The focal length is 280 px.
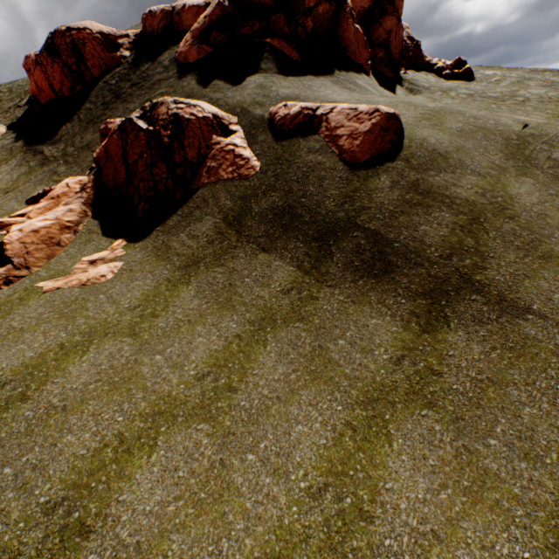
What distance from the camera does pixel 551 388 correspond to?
5.44m

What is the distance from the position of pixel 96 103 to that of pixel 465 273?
807 inches

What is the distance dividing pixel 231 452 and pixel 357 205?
282 inches

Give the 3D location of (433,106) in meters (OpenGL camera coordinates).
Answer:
(7.00, 7.84, -12.70)

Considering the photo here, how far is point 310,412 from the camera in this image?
5523 millimetres

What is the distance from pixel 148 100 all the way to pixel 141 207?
801cm

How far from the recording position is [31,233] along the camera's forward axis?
9422mm

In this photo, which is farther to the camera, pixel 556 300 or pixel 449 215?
pixel 449 215

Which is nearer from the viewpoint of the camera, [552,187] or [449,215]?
[449,215]

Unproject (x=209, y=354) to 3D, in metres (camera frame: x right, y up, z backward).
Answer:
(-1.66, -1.76, -6.59)

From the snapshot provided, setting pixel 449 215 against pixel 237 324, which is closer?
pixel 237 324

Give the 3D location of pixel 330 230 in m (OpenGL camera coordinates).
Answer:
(1.52, 1.47, -8.30)

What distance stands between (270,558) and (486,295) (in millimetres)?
6749

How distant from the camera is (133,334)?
7109 mm

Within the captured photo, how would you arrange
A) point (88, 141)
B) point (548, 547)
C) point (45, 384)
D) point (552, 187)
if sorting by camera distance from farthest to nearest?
point (88, 141) > point (552, 187) > point (45, 384) > point (548, 547)

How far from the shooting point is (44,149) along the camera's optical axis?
15.5 metres

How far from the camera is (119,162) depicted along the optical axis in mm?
11195

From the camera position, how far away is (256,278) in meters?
8.04

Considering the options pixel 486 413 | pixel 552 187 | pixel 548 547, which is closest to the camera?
pixel 548 547

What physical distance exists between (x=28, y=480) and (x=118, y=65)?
2195cm

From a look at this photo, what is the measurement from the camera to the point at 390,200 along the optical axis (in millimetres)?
8406

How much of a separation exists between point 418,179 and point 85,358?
10.4 metres

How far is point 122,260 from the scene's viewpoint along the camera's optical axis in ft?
30.3
